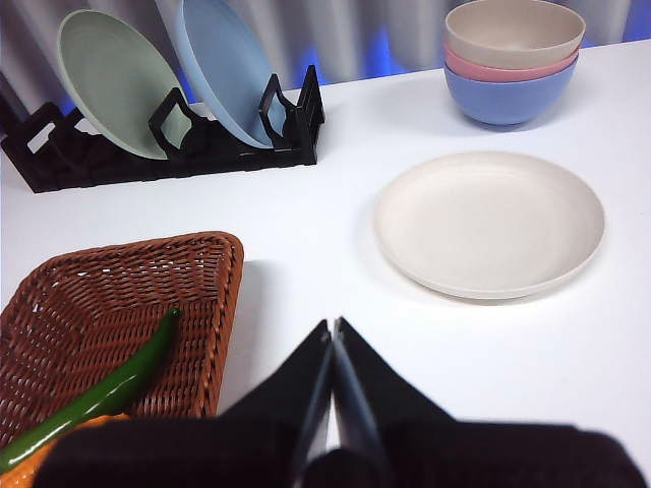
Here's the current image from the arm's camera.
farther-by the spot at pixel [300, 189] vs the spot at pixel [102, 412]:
225 mm.
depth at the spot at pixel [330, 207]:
503 mm.
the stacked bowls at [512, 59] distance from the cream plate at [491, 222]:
172 mm.
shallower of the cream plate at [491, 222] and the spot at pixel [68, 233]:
The cream plate at [491, 222].
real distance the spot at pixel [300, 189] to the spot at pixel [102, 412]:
309 mm.
